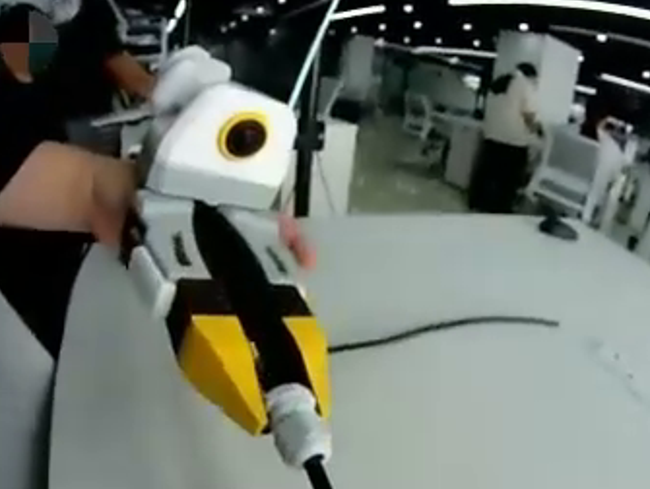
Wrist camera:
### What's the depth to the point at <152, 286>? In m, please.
0.164 m.

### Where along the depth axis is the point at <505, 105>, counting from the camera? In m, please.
2.993 m.

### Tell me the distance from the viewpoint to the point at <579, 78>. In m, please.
5.026 m.

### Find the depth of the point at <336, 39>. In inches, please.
209.2 in.

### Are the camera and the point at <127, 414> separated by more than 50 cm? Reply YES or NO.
NO.

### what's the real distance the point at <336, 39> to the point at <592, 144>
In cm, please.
409.7 cm.

